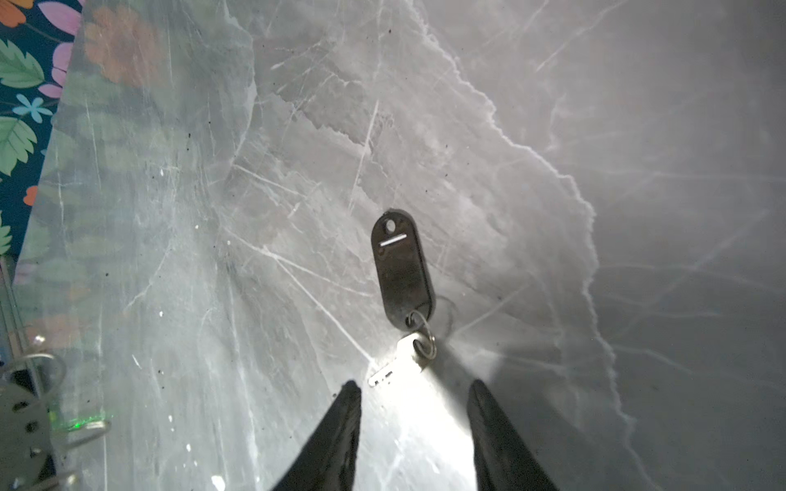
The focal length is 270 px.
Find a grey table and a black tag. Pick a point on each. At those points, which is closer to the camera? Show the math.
Grey table: pixel (191, 213), depth ≈ 19.8 cm
Black tag: pixel (401, 272), depth ≈ 11.9 cm
Depths: 11.9 < 19.8
Answer: black tag
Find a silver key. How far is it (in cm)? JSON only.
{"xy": [404, 358], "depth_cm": 11.8}
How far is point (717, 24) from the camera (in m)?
0.081
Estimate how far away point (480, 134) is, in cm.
11.0
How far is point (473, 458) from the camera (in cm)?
10.4
